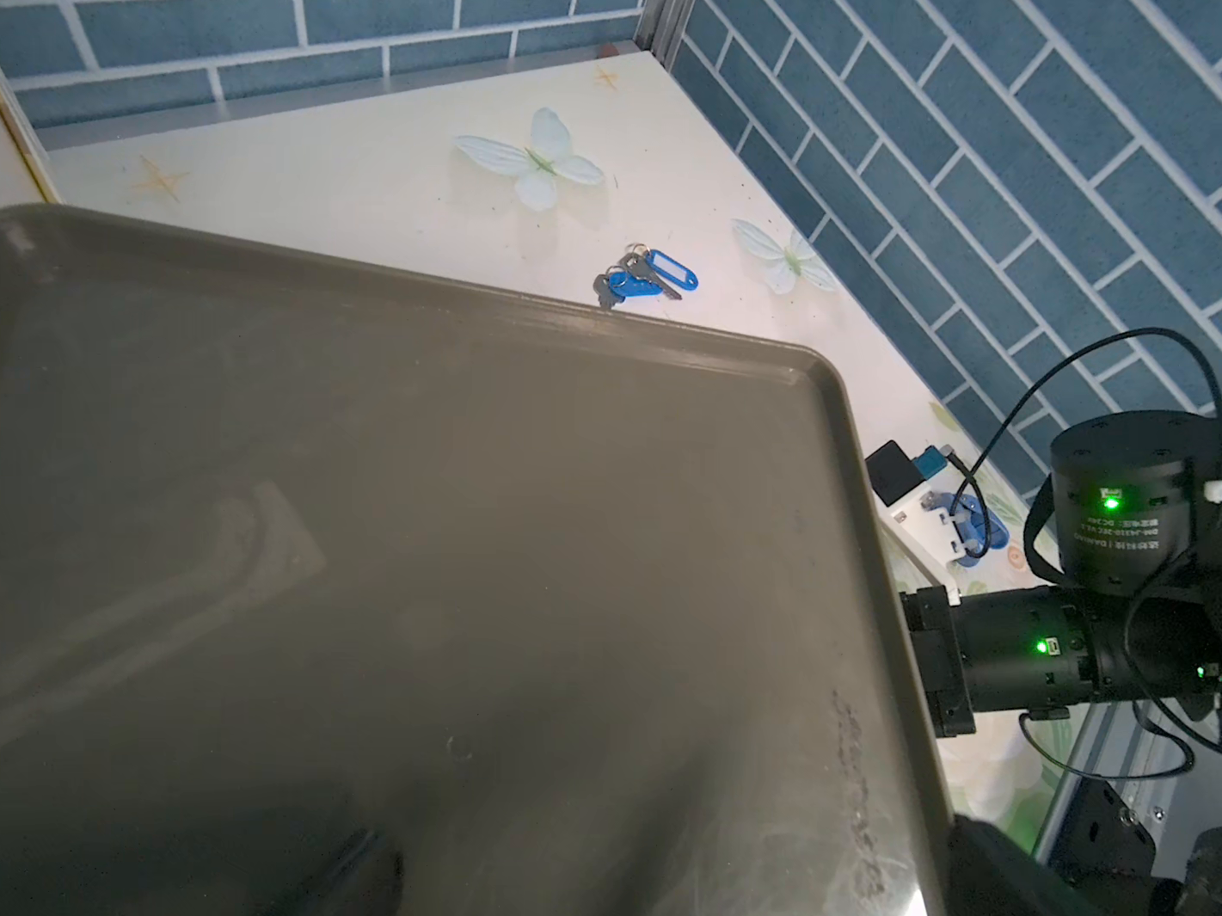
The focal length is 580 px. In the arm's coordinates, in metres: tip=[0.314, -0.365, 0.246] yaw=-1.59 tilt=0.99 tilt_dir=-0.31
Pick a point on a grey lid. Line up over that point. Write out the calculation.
Grey lid: at (330, 550)
Where the gripper would land: (623, 830)
Gap right in the picture ≈ -0.062 m
Gap up in the picture ≈ 0.047 m
Picture right, in the arm's axes = (cos(yaw), sin(yaw)) = (cos(-1.59), sin(-1.59)) = (-0.019, -1.000)
Picture up, in the arm's axes = (-sin(yaw), cos(yaw)) = (1.000, -0.019)
Move = gap right × picture right + gap up × picture up = -0.062 × (-0.019, -1.000) + 0.047 × (1.000, -0.019) = (0.048, 0.061) m
New position = tip + move = (0.314, -0.365) + (0.048, 0.061) = (0.362, -0.304) m
Length of the move = √(0.048² + 0.061²) = 0.078 m
Lined up to begin with (within 0.02 m)? 0.078 ≥ 0.02, so no
